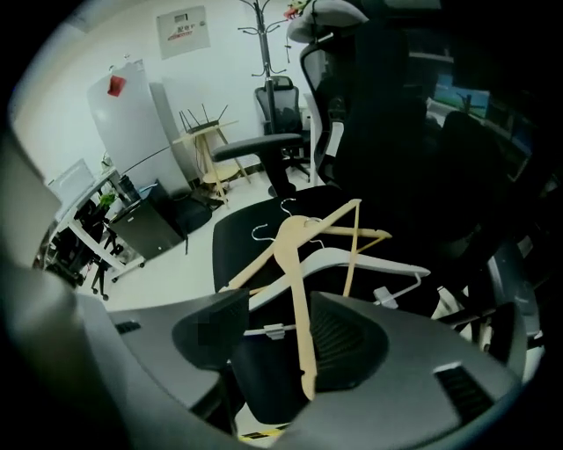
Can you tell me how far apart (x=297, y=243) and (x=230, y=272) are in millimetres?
157

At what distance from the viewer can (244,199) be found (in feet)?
4.452

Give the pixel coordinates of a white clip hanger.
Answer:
[377, 264]

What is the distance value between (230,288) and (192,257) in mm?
909

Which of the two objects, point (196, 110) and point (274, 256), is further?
point (196, 110)

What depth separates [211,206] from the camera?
3.983ft

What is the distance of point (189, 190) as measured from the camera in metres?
1.189

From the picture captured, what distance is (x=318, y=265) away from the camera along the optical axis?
0.771 feet

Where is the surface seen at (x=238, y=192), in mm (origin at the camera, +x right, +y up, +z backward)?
(-471, 349, -1449)

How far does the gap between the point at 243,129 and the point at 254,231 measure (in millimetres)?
1519

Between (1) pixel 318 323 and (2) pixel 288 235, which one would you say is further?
(2) pixel 288 235

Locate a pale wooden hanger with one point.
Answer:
(297, 263)

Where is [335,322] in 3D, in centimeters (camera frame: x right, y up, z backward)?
(3.3, -5.9, -6.5)

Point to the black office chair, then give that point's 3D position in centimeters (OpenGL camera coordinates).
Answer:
(239, 235), at (-10.3, -2.9, -32.7)

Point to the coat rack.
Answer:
(263,39)

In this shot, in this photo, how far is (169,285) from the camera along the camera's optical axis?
0.757 meters

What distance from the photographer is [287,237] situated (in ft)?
0.915

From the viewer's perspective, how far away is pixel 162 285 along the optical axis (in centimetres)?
75.2

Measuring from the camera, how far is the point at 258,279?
250mm

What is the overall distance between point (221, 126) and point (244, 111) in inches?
26.29

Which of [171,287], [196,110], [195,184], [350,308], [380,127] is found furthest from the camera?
[195,184]
